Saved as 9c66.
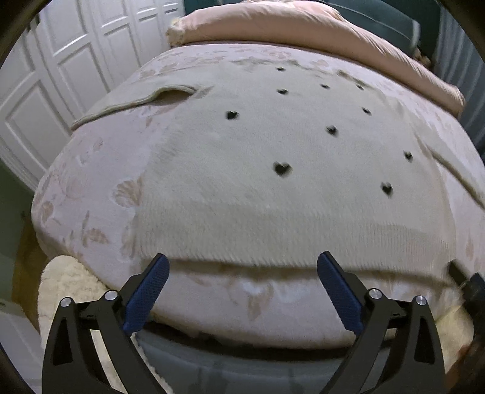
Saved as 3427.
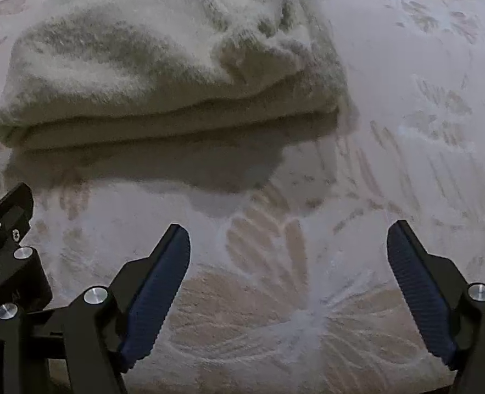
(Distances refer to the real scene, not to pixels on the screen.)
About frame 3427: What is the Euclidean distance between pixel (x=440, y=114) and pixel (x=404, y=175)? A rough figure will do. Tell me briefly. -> distance from pixel (x=440, y=114) to pixel (x=404, y=175) is roughly 67mm
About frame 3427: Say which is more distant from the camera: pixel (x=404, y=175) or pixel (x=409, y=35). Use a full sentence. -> Of the two, pixel (x=404, y=175) and pixel (x=409, y=35), the farther is pixel (x=409, y=35).
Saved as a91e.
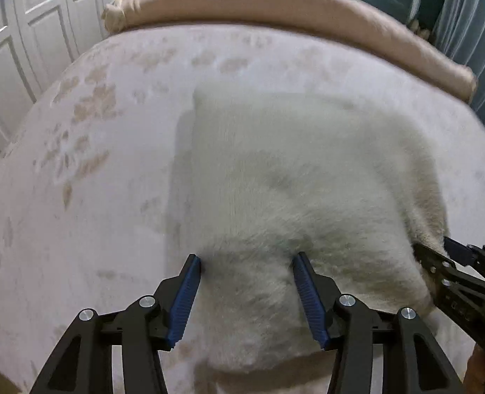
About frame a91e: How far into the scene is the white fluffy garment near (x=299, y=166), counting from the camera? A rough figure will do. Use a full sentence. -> In camera coordinates, the white fluffy garment near (x=299, y=166) has a depth of 136mm.
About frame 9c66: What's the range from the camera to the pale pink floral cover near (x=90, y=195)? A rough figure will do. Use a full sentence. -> The camera is separated from the pale pink floral cover near (x=90, y=195) by 214mm.
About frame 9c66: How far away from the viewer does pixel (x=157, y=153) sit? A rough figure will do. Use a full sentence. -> From where the picture was taken, pixel (x=157, y=153) is about 246mm away.
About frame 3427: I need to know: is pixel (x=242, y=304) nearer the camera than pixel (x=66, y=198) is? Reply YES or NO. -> YES
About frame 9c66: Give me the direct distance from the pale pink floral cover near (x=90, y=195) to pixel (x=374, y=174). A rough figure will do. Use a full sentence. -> Measured point to point, the pale pink floral cover near (x=90, y=195) and pixel (x=374, y=174) are 417mm apart.
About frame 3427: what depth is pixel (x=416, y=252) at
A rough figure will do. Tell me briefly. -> The distance between the lens and pixel (x=416, y=252) is 93mm.
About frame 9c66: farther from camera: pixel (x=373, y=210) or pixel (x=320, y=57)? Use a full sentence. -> Given pixel (x=373, y=210) and pixel (x=320, y=57), the farther one from the lens is pixel (x=320, y=57).
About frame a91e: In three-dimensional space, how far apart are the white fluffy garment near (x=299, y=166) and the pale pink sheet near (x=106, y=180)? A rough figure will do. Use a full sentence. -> The actual distance between the white fluffy garment near (x=299, y=166) and the pale pink sheet near (x=106, y=180) is close to 188mm.
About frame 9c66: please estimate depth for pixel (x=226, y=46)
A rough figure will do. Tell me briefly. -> The depth of pixel (x=226, y=46) is 530mm.
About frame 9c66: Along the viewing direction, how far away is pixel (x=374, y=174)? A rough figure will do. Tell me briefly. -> Measured from the camera, pixel (x=374, y=174) is 218mm away.
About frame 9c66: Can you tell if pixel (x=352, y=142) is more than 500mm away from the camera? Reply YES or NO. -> NO
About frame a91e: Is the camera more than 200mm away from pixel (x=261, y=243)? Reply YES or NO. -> NO
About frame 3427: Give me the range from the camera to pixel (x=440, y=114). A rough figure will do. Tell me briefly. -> Measured from the camera, pixel (x=440, y=114) is 210mm away.
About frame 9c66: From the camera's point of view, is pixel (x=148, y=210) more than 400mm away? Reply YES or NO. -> NO
